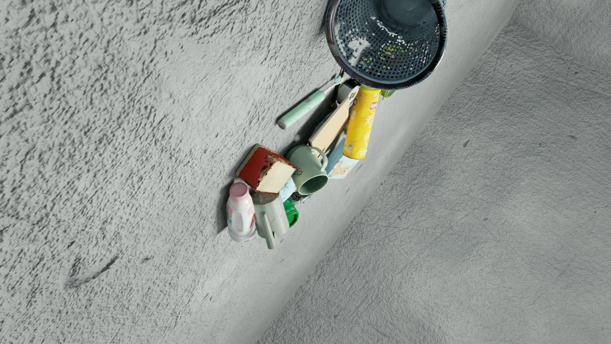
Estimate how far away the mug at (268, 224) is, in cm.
107.9
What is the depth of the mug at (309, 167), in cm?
109.9
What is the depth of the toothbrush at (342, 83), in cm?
108.8
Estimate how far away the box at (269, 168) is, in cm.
99.0
